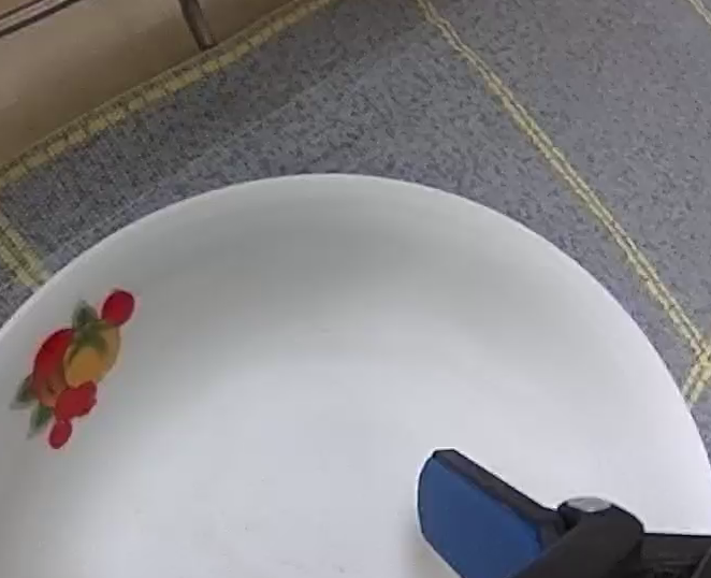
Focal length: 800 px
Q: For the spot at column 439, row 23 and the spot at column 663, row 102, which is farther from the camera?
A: the spot at column 663, row 102
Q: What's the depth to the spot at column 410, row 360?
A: around 179 mm
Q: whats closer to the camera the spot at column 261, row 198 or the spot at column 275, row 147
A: the spot at column 261, row 198
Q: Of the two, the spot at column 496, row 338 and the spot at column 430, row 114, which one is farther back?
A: the spot at column 430, row 114
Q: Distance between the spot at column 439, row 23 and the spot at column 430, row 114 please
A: around 35 mm
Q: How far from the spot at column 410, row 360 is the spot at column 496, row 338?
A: around 20 mm
